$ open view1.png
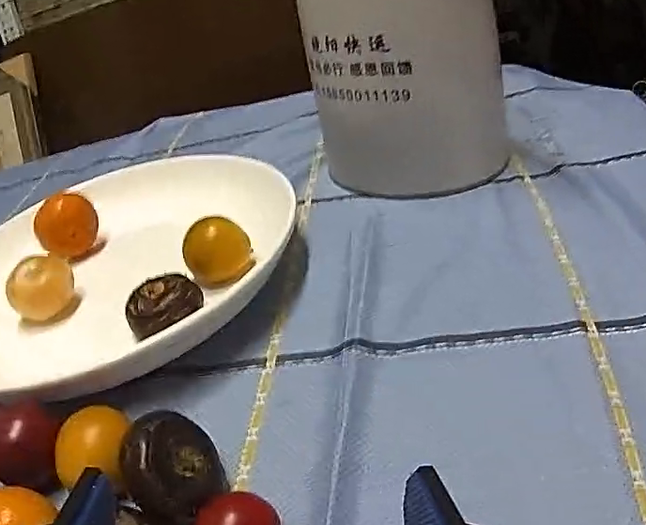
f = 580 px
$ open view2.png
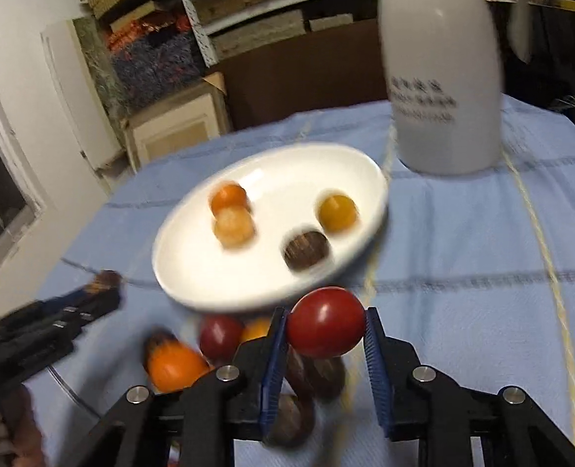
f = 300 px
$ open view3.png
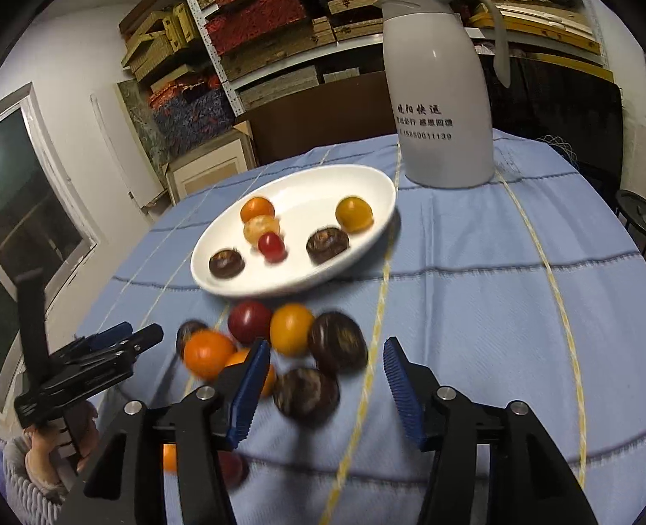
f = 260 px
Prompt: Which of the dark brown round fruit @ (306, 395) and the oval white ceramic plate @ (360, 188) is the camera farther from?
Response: The oval white ceramic plate is farther.

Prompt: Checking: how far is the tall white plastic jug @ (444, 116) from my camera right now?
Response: Its depth is about 24.3 cm.

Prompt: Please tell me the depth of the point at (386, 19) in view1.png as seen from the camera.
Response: 33.3 cm from the camera.

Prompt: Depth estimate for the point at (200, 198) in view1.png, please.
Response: Roughly 41.4 cm from the viewpoint.

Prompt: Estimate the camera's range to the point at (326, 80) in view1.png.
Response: Close to 38.0 cm.

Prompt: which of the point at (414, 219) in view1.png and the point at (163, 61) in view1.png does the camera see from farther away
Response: The point at (163, 61) in view1.png, it's more distant.

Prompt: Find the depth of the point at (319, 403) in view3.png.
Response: I'd estimate 13.9 cm.

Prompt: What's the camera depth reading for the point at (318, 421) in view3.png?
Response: Depth: 14.6 cm.

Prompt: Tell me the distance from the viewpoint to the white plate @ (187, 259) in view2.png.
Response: Depth: 32.8 cm.

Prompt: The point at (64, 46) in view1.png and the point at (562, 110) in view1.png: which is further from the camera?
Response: The point at (64, 46) in view1.png is further.

